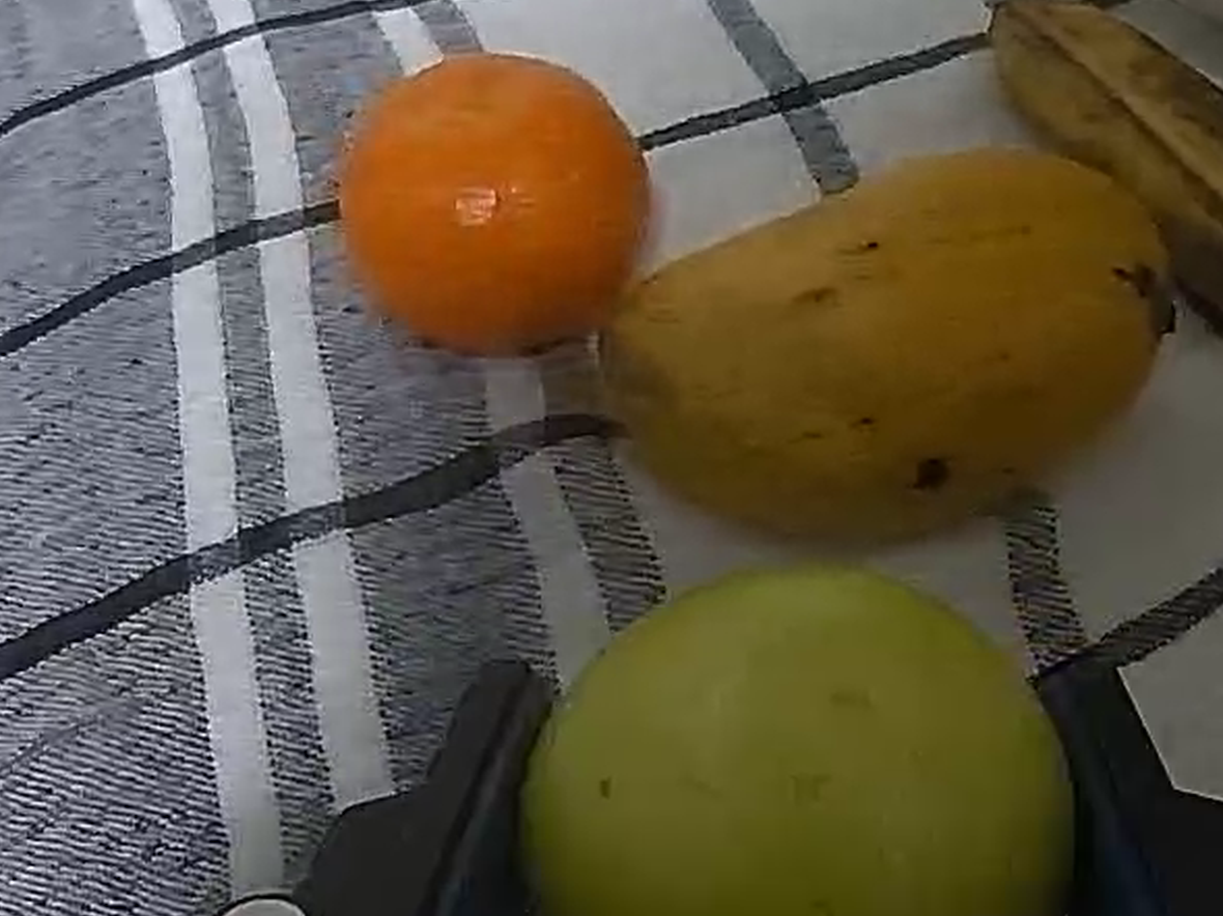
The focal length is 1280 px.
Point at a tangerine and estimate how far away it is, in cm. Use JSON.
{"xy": [492, 197], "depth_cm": 17.0}
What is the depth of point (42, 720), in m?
0.15
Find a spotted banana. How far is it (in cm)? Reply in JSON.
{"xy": [1203, 183], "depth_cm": 19.0}
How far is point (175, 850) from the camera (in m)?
0.14
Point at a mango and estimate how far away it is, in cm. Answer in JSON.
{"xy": [892, 342], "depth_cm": 15.4}
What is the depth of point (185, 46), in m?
0.24
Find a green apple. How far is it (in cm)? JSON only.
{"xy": [799, 836], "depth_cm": 8.5}
